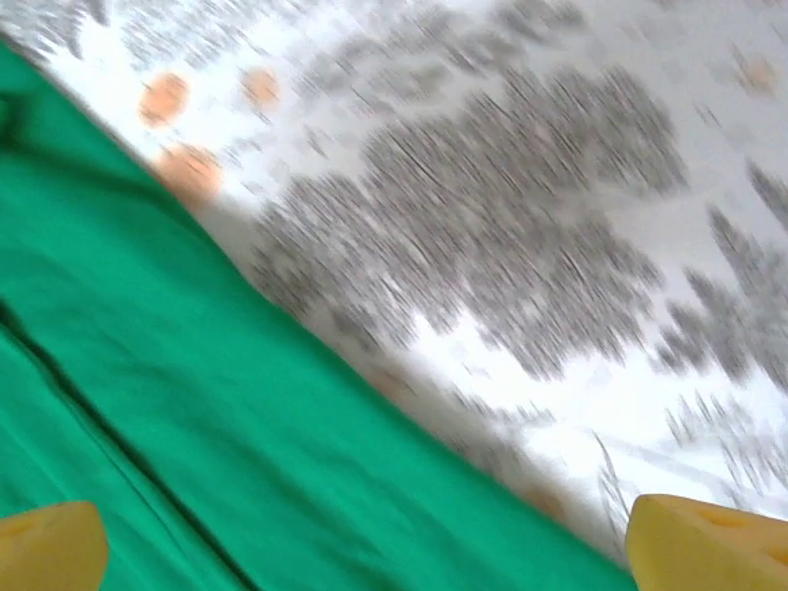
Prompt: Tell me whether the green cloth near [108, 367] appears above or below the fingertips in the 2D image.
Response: The green cloth near [108, 367] appears above the fingertips in the 2D image.

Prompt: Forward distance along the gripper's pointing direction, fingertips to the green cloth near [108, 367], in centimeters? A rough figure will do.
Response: Something like 11 centimeters.

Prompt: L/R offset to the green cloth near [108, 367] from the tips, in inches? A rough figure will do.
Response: Maybe 4 inches left.

